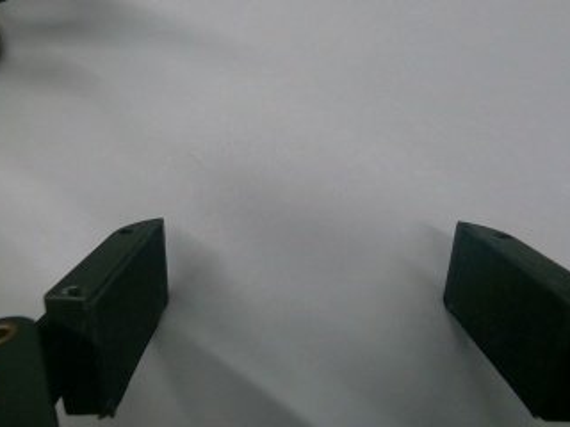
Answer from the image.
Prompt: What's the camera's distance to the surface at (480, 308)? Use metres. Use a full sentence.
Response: From the lens, the surface at (480, 308) is about 0.075 metres away.

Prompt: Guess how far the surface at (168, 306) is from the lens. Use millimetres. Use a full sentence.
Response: The camera is separated from the surface at (168, 306) by 100 millimetres.

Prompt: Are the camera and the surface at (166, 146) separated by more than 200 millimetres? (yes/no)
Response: No.

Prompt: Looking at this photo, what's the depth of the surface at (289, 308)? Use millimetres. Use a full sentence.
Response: From the viewpoint of this photo, the surface at (289, 308) is 101 millimetres away.

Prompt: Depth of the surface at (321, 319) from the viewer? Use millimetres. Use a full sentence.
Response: Looking through the camera, the surface at (321, 319) is about 100 millimetres away.

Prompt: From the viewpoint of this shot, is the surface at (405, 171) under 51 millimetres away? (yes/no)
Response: No.

